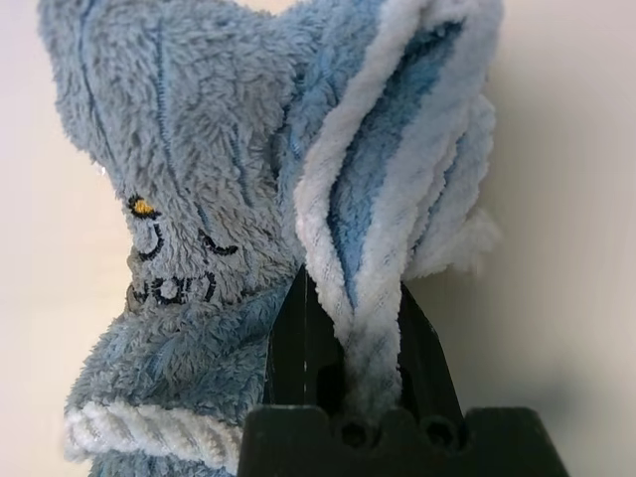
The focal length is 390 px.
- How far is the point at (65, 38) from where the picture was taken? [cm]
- 8.7 centimetres
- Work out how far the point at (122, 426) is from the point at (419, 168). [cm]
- 10.1 centimetres
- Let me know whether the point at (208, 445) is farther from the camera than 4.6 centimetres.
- yes
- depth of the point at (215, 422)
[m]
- 0.100 metres
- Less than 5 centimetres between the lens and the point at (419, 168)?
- no
